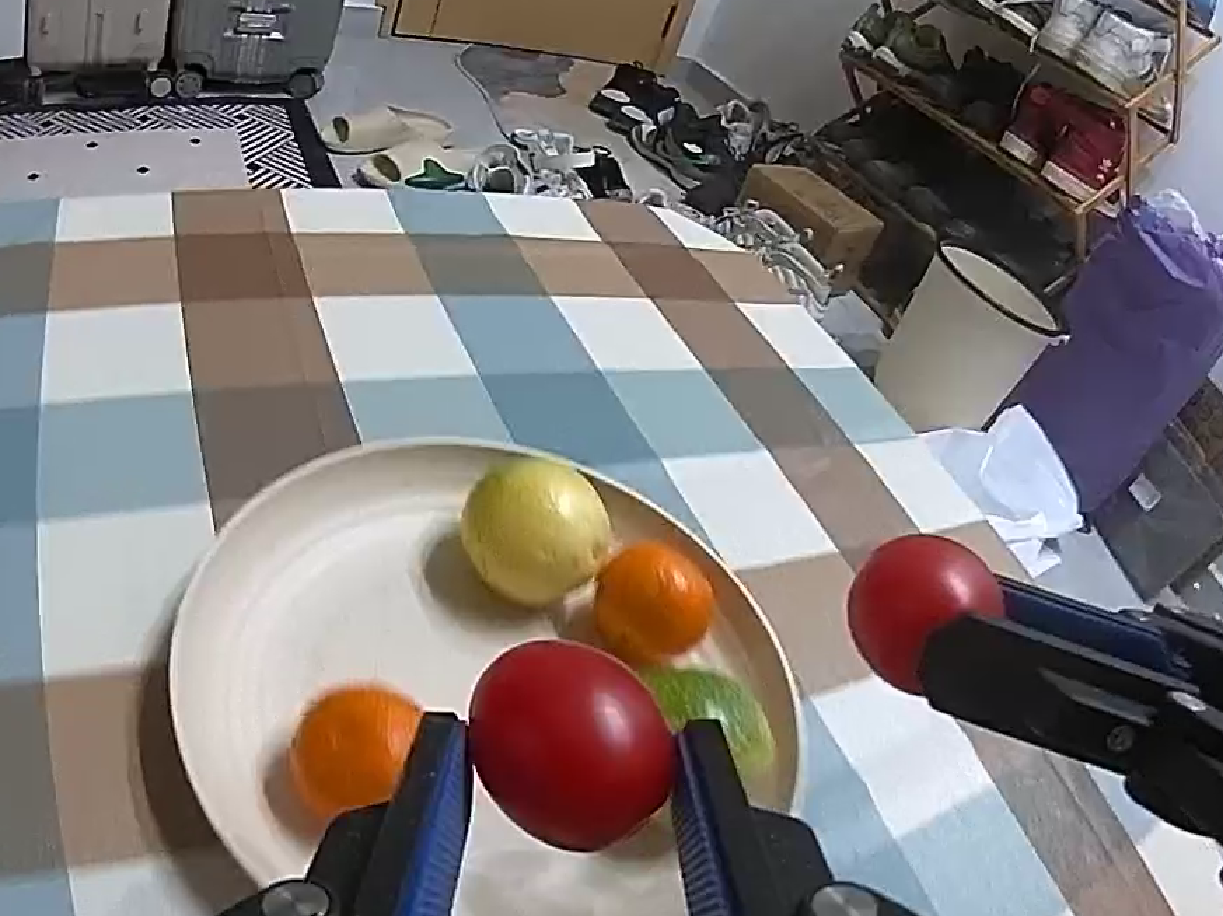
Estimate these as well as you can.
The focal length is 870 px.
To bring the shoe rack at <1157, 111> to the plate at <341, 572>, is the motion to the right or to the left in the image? Left.
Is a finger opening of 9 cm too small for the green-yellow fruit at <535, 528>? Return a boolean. False
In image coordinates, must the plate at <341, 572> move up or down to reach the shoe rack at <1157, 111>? Up.
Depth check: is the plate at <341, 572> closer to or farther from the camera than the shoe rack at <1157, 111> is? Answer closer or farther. Closer.
